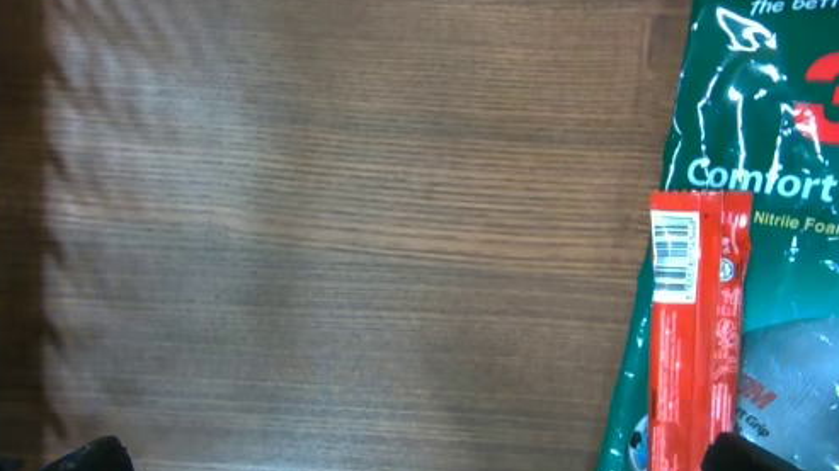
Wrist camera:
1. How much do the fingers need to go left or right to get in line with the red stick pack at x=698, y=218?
I'd say 9.7 cm right.
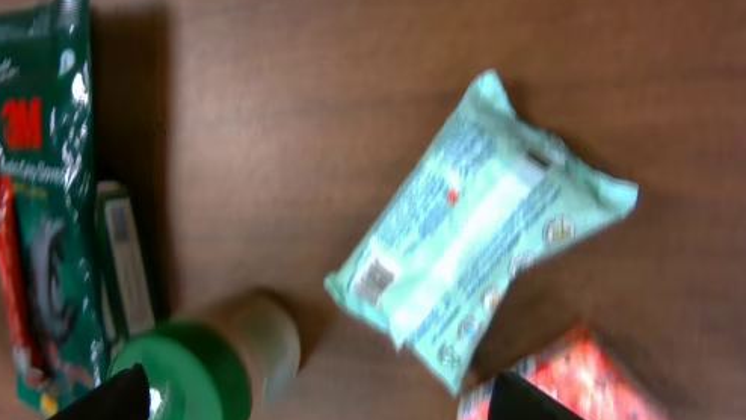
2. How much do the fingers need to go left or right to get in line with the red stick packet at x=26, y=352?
I'd say 20.6 cm left.
